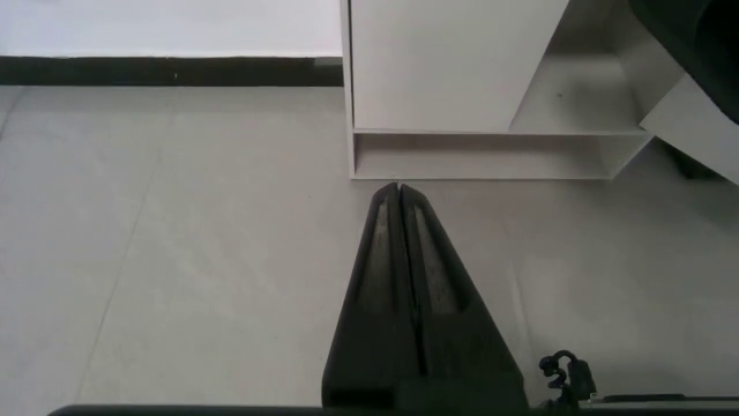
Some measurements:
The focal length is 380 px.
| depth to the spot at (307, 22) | 0.64 metres |
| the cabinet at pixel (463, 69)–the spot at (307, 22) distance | 0.33 metres |
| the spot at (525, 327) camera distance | 0.53 metres |
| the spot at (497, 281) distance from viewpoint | 0.56 metres |
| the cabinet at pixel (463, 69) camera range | 0.45 metres |
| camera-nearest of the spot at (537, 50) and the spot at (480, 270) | the spot at (537, 50) |
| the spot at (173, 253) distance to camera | 0.57 metres |
